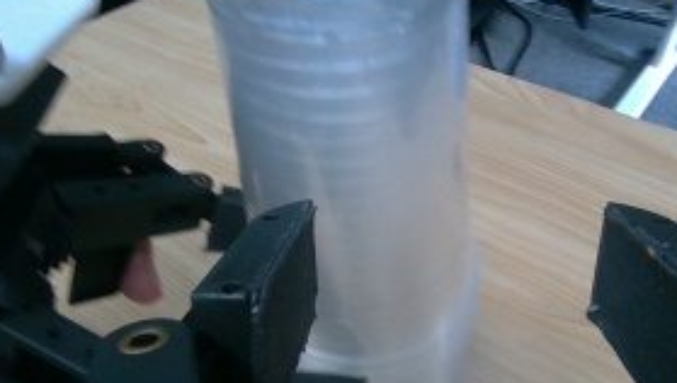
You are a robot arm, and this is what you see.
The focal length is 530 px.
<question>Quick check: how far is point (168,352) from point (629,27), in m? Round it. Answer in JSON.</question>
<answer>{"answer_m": 2.00}</answer>
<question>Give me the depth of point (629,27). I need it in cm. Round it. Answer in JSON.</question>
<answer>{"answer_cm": 170}</answer>
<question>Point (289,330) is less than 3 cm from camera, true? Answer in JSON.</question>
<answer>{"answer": false}</answer>
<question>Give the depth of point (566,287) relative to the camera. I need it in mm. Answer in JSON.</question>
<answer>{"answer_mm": 264}</answer>
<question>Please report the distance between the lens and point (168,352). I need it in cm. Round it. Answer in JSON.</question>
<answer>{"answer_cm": 7}</answer>
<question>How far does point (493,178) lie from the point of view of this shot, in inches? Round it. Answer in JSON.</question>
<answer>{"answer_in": 13}</answer>
